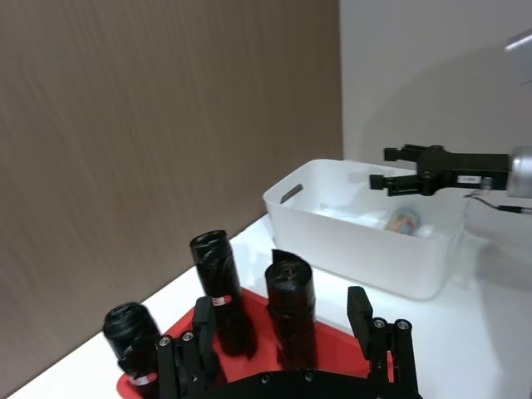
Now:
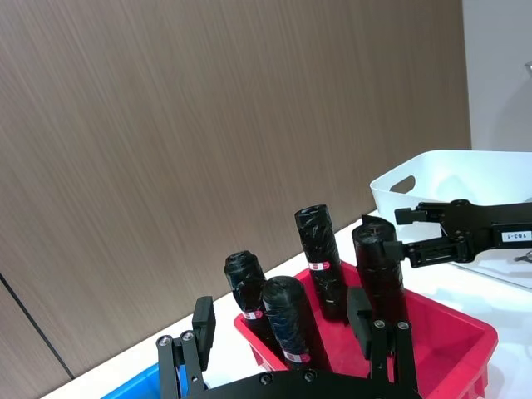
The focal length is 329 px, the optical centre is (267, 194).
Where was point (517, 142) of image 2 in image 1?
[379, 151]
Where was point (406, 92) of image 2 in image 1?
[293, 98]
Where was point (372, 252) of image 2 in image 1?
[290, 299]
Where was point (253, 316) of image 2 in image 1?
[146, 380]
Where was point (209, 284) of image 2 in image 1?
[73, 326]
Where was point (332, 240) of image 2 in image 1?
[233, 271]
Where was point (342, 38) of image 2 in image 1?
[233, 34]
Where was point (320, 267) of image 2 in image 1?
[221, 301]
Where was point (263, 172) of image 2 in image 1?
[143, 183]
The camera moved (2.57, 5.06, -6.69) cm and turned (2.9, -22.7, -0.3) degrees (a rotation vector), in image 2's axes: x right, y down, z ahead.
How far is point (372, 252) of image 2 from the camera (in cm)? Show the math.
In image 1: (290, 299)
Lens distortion: small
Corrected for the turn = (290, 299) rotated by (-2.9, 22.7, 0.3) degrees = (434, 332)
Disparity in y = 332 - 252 = 80 px
Pixels from centre = 332 - 194 = 138 px
Depth = (focal length · move down - pixels from centre · move ahead) / disparity = (329 · 5.06 - 138 · (-6.69)) / 80 = (1664.74 - (-923.22)) / 80 = 2587.96 / 80 = 32.3 cm
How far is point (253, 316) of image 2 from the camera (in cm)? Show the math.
In image 1: (146, 380)
Lens distortion: small
Corrected for the turn = (146, 380) rotated by (-2.9, 22.7, 0.3) degrees = (279, 390)
Disparity in y = 390 - 316 = 74 px
Pixels from centre = 390 - 194 = 196 px
Depth = (focal length · move down - pixels from centre · move ahead) / disparity = (329 · 5.06 - 196 · (-6.69)) / 74 = (1664.74 - (-1311.24)) / 74 = 2975.98 / 74 = 40.2 cm
